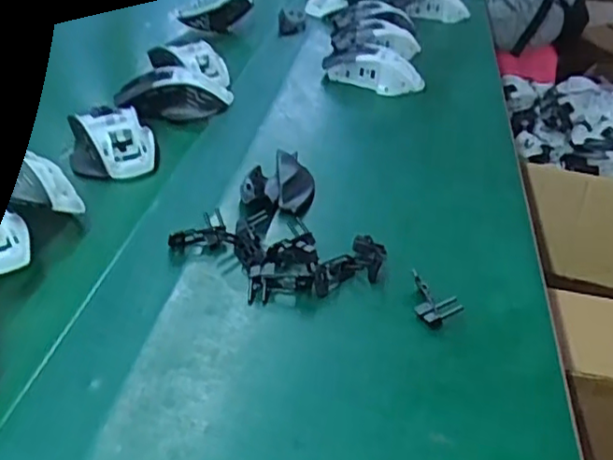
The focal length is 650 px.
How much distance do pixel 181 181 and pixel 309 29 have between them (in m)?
0.404

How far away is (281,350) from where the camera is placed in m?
0.393

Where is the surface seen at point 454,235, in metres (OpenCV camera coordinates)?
(0.111, 0.004, 0.492)

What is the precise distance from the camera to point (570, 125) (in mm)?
1253

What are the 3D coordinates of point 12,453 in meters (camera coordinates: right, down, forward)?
(-0.144, 0.110, 0.320)

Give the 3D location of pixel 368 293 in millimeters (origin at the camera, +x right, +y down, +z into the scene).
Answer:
(42, 42, 440)

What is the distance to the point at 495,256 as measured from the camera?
47.7cm

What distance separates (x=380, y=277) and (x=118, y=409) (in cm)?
19.4

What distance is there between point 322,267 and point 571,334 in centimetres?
62.6

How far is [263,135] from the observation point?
608mm

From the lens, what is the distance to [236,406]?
1.158ft

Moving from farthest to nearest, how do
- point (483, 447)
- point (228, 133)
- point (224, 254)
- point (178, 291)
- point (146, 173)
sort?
point (228, 133)
point (146, 173)
point (224, 254)
point (178, 291)
point (483, 447)

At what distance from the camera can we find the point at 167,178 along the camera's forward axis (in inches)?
21.63

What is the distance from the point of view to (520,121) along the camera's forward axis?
4.194 feet

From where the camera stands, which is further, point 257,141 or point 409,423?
point 257,141

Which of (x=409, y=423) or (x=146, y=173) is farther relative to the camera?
(x=146, y=173)

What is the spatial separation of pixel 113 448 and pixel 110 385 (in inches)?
1.57

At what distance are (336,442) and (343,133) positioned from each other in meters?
0.355

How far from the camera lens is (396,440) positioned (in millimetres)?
346

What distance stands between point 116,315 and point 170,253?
0.067m

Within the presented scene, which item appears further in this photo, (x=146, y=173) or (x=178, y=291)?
(x=146, y=173)

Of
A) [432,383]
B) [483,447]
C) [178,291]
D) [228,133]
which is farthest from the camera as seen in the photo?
[228,133]

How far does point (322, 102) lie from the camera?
0.678 metres
